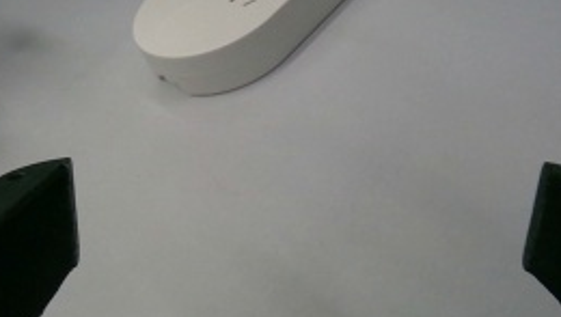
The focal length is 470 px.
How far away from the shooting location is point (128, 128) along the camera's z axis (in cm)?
26.3

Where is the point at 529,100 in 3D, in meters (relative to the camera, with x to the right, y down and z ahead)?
(0.102, -0.024, 0.198)

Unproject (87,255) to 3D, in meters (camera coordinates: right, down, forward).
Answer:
(-0.091, 0.046, 0.216)

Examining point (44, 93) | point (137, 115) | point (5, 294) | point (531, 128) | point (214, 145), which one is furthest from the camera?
point (44, 93)

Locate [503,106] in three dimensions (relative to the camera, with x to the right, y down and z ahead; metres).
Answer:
(0.092, -0.022, 0.200)

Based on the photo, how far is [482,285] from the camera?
16.1 centimetres

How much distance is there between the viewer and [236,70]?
24.3cm

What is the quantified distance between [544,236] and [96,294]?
7.02 inches

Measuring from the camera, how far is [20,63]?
1.132 ft

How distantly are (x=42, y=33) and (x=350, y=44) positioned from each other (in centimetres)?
26.0

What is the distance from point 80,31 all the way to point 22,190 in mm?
311

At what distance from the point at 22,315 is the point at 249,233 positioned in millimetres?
129

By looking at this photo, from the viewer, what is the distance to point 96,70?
30.9 cm

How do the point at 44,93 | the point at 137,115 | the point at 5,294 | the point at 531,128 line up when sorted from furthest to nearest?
the point at 44,93
the point at 137,115
the point at 531,128
the point at 5,294

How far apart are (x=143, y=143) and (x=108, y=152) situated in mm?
22

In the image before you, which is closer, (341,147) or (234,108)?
(341,147)

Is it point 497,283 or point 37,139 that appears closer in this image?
point 497,283

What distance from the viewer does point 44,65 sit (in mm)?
332

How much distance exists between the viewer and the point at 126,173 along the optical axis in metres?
0.24

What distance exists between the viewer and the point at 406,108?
0.21 m

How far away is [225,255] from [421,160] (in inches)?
3.54

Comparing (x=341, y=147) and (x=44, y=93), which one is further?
(x=44, y=93)

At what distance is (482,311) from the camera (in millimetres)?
157
